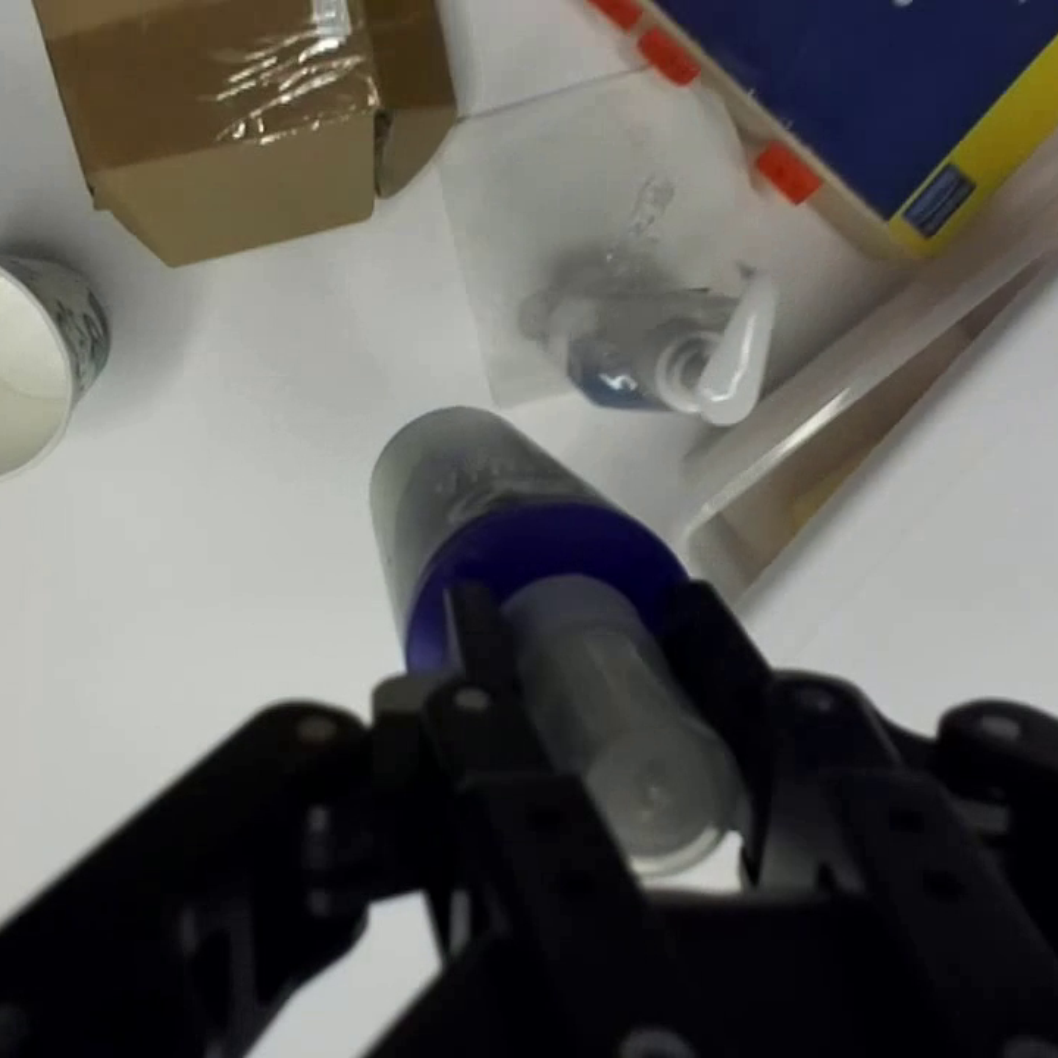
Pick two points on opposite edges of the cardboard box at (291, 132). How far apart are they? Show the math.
Physical span ≈ 14.3 cm
Edge pixels: (72, 132), (445, 132)
Span in the image = 445 − 72 = 373 px
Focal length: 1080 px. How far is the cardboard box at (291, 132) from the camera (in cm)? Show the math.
Depth = focal length × physical span ÷ span in the image = 1080 × 14.3 ÷ 373 = 41.4 cm
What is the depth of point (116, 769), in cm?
55.8
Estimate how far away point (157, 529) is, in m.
0.514
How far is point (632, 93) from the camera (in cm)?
44.9
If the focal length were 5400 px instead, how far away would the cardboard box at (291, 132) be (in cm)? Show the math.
Depth = focal length × physical span ÷ span in the image = 5400 × 14.3 ÷ 373 = 207.0 cm
